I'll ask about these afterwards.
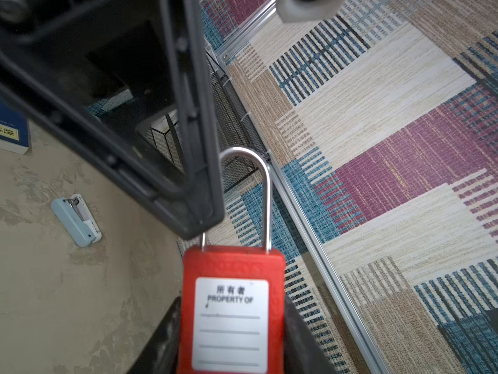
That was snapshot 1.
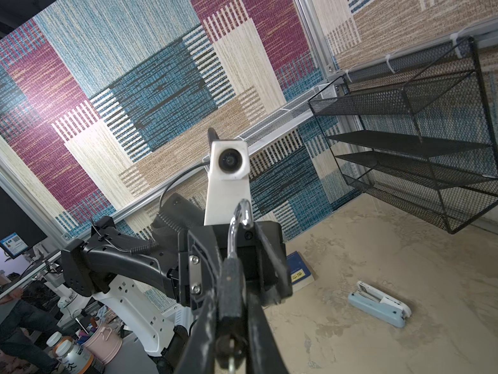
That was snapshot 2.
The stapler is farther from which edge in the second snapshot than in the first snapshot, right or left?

Left

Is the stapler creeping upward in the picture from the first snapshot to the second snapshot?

No

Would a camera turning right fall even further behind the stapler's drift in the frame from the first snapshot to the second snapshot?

No

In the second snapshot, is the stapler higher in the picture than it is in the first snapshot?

No

